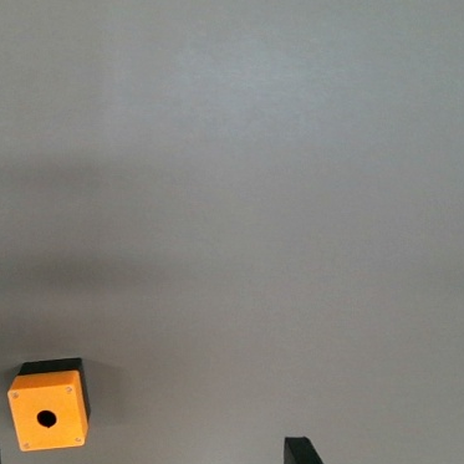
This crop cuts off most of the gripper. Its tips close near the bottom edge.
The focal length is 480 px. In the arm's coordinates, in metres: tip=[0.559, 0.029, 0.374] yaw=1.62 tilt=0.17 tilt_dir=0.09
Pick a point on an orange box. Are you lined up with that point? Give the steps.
Orange box: pixel (49, 399)
Going straight down, the gripper lands at: (158, 227)
Offset right in the picture ≈ -0.121 m
Offset up in the picture ≈ -0.174 m
Picture right, in the arm's axes = (cos(yaw), sin(yaw)) = (cos(1.62), sin(1.62)) = (-0.049, 0.999)
Picture up, in the arm's axes = (-sin(yaw), cos(yaw)) = (-0.999, -0.049)
Move = offset right * picture right + offset up * picture up = -0.121 * (-0.049, 0.999) + (-0.174) * (-0.999, -0.049) = (0.180, -0.112) m
Target = tip + move = (0.559, 0.029) + (0.180, -0.112) = (0.739, -0.083) m
Distance to move = sqrt(0.180^2 + (-0.112)^2) = 0.212 m
Lined up (within 0.02 m)? 0.212 >= 0.02, so no
